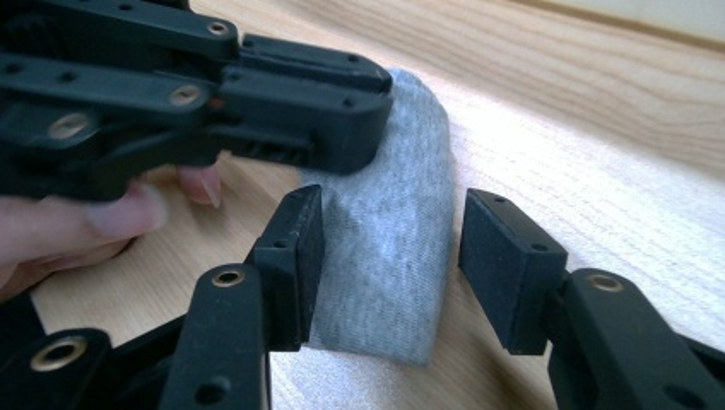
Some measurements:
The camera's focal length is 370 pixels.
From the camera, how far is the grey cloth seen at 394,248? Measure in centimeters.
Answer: Around 8.5 cm
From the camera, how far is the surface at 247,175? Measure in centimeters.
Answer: Around 15.3 cm
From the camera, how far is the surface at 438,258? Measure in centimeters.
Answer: Around 8.7 cm
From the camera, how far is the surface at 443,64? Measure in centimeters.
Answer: Around 14.5 cm
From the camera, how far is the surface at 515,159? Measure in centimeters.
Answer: Around 11.9 cm
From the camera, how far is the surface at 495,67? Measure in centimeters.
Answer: Around 13.7 cm
